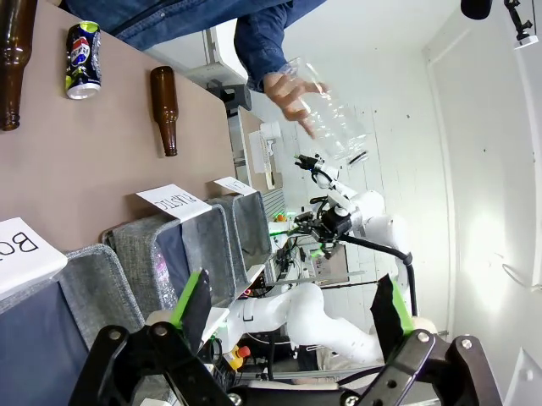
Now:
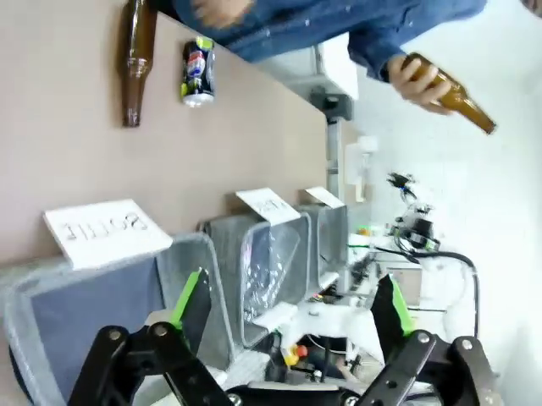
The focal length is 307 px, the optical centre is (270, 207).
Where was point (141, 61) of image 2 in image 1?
[17, 50]
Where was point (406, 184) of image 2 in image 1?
[316, 165]
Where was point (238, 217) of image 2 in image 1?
[144, 220]
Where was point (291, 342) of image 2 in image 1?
[232, 344]
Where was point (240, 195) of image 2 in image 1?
[142, 195]
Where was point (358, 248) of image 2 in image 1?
[279, 235]
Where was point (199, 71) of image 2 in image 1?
[83, 59]
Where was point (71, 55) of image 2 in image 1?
out of view
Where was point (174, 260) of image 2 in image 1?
[79, 282]
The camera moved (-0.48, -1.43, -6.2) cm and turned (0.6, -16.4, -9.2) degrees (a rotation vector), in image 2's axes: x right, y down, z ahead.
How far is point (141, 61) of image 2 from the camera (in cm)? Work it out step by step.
Match in image 1: (17, 50)
Lens distortion: too large to triangulate
Depth by eye ≈ 35.1 cm
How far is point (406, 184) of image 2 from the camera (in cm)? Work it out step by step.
Match in image 1: (316, 165)
Lens distortion: too large to triangulate
Depth by eye ≈ 211.1 cm
